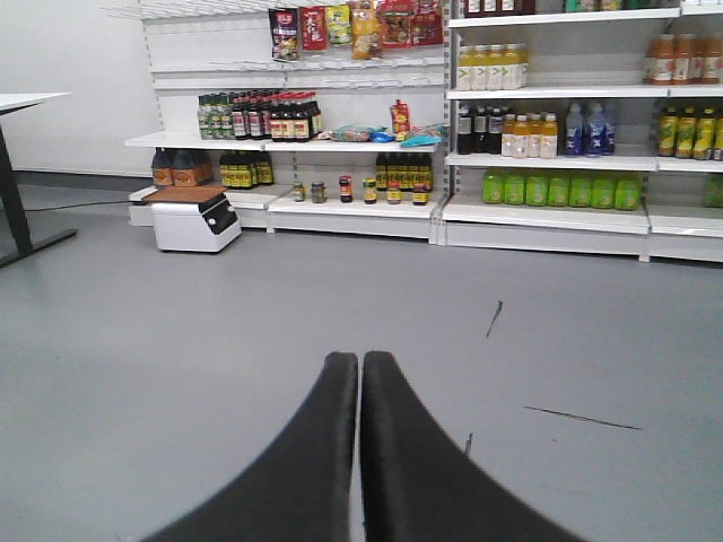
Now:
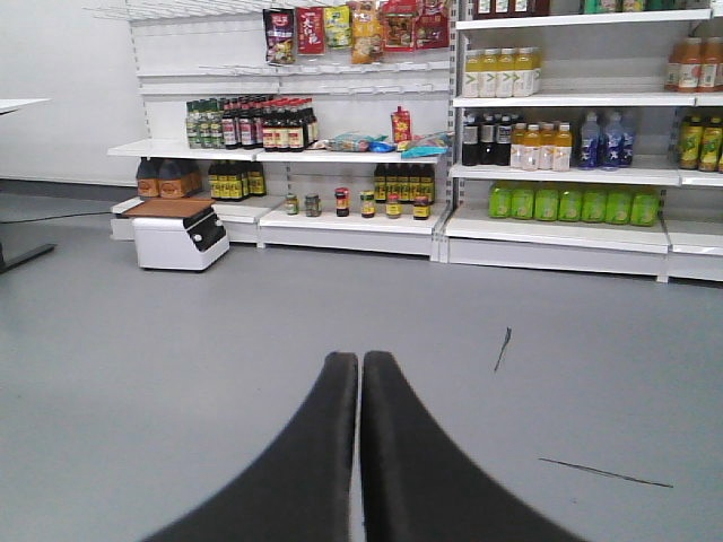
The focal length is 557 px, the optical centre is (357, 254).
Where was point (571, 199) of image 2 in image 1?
[559, 185]
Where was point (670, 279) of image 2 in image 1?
[651, 258]
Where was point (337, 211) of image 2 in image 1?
[341, 198]
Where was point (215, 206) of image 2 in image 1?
[227, 193]
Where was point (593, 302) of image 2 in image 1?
[578, 278]
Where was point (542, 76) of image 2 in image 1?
[530, 70]
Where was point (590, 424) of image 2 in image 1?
[568, 379]
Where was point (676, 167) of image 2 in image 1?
[655, 155]
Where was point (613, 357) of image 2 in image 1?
[593, 324]
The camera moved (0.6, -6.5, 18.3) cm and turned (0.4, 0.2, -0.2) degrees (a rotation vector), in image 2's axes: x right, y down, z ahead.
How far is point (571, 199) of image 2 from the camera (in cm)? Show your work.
Match in image 1: (559, 185)
Lens distortion: small
Corrected for the turn = (559, 185) rotated by (-0.4, -0.2, 0.2) degrees = (557, 190)
Shift in x = 557 - 571 = -14 px
Pixels from centre = 557 - 357 = 200 px
Depth = (focal length × move right - pixels from centre × move ahead) / shift = (557 × 0.6 - 200 × 18.3) / (-14) = (334.2 - 3660) / (-14) = -3325.8 / (-14) = 237.6 cm
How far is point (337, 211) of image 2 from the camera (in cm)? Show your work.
Match in image 1: (341, 198)
Lens distortion: small
Corrected for the turn = (341, 198) rotated by (-0.4, -0.2, 0.2) degrees = (339, 202)
Shift in y = 202 - 211 = -9 px, too small to triangulate
Depth by eye ≈ 275.6 cm
